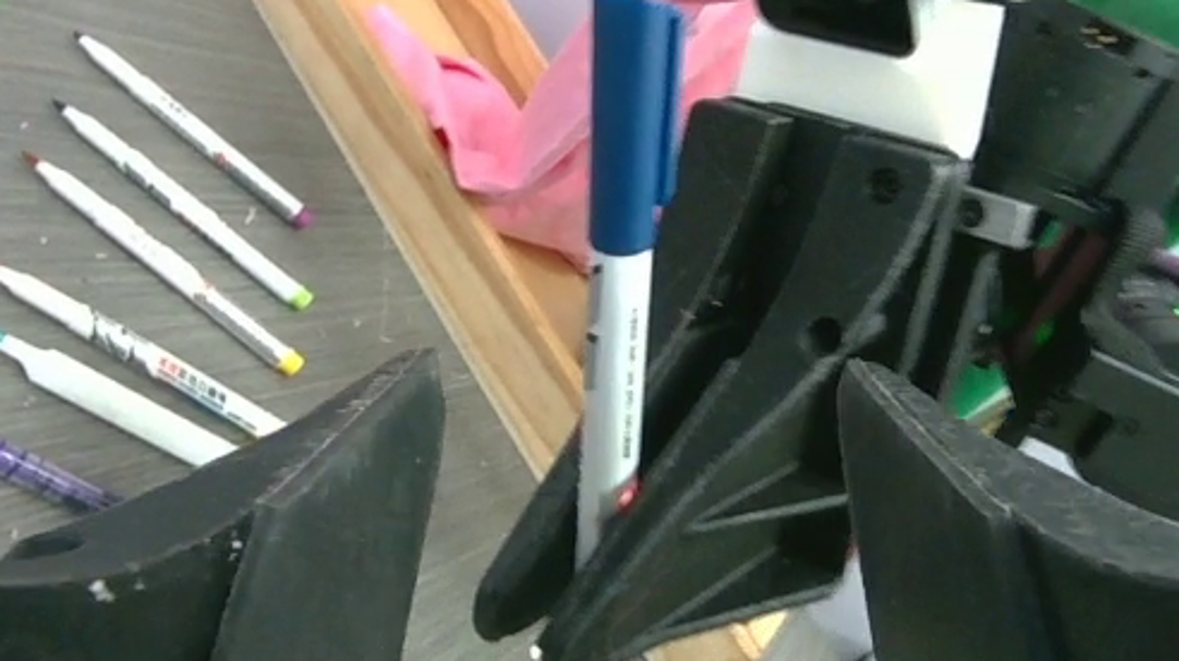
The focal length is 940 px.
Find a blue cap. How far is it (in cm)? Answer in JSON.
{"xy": [638, 32], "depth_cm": 13.4}
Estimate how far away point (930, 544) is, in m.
0.101
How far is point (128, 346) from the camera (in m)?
0.347
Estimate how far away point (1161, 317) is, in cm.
27.0
